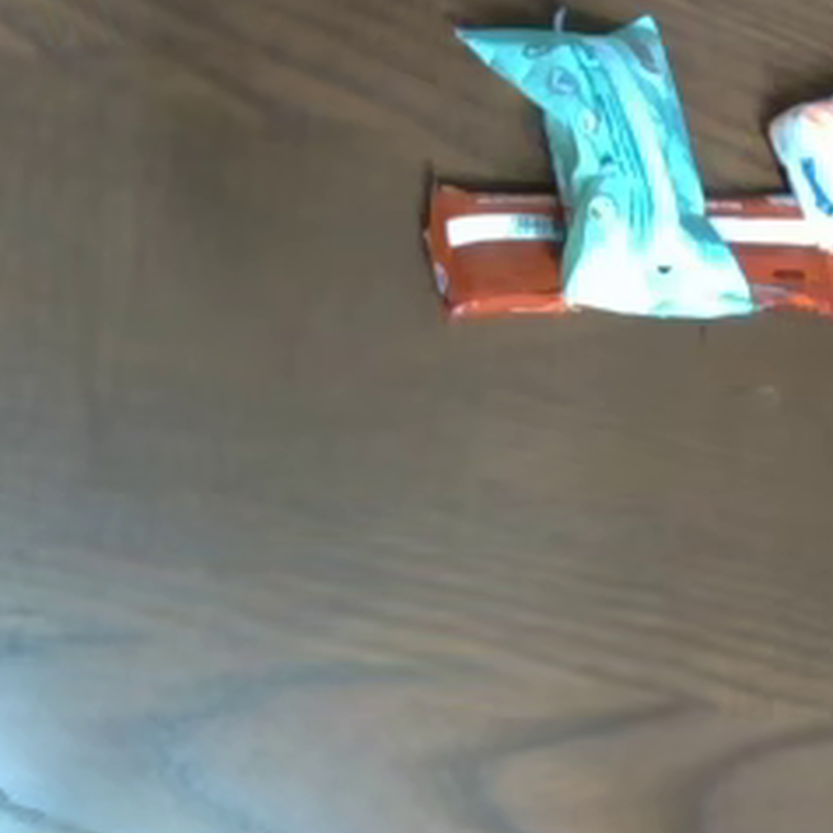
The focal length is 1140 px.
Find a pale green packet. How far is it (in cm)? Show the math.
Location: (652, 264)
Opposite edges: (558, 30), (660, 317)
Size in the image = √((660 - 558)² + (317 - 30)²) = 305 px
Physical size ≈ 10.5 cm
Depth = focal length · physical size / size in the image = 1140 · 10.5 / 305 = 39.2 cm
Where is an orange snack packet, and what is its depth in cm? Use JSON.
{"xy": [488, 229], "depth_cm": 40.1}
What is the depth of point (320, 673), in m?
0.404
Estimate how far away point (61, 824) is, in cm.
37.7
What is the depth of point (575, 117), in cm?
37.8
